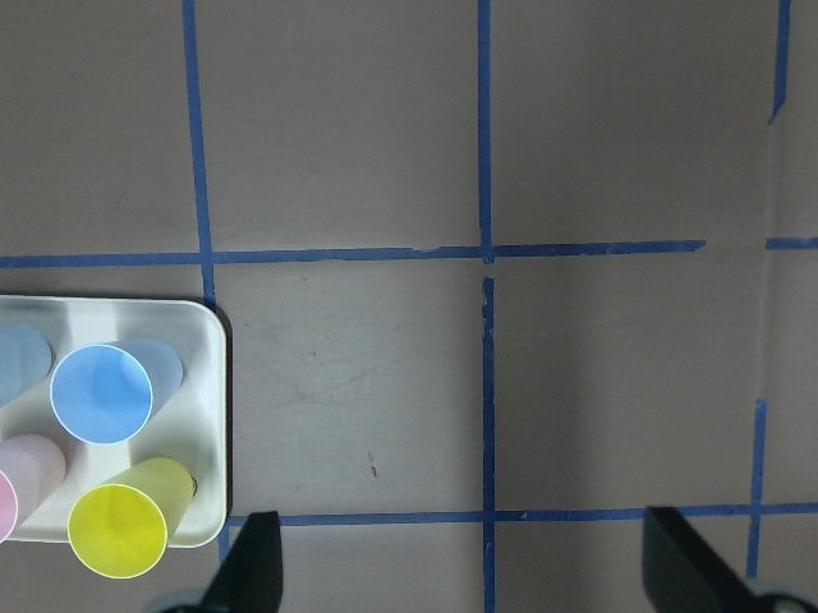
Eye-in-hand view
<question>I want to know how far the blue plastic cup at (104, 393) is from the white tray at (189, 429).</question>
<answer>From the blue plastic cup at (104, 393) to the white tray at (189, 429) it is 77mm.</answer>
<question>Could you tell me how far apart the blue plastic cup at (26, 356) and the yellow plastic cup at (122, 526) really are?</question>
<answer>The Euclidean distance from the blue plastic cup at (26, 356) to the yellow plastic cup at (122, 526) measures 161mm.</answer>
